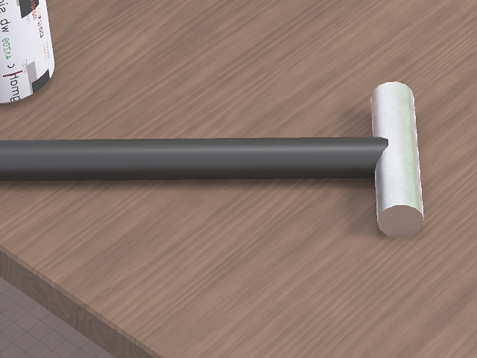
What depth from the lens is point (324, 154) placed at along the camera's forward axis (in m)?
0.984

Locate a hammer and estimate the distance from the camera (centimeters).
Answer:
(250, 159), 98.6 centimeters

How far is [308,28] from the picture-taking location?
1.110m

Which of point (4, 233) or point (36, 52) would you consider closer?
point (4, 233)

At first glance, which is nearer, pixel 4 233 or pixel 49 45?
pixel 4 233

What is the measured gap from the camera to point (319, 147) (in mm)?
986

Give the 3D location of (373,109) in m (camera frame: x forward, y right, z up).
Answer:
(1.019, 0.084, 0.043)

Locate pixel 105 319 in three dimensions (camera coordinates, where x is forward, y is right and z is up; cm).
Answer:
(92.5, -7.5, -7.9)

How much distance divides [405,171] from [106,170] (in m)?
0.179

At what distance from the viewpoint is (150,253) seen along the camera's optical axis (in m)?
0.961

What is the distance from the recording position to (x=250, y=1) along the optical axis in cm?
113.4

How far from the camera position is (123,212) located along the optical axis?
3.236 ft

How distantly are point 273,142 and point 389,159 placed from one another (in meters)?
0.070

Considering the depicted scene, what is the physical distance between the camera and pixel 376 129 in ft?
3.293

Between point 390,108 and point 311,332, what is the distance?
168 millimetres

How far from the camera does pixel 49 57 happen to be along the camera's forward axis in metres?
1.064

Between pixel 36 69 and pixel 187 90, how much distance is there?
0.098 meters
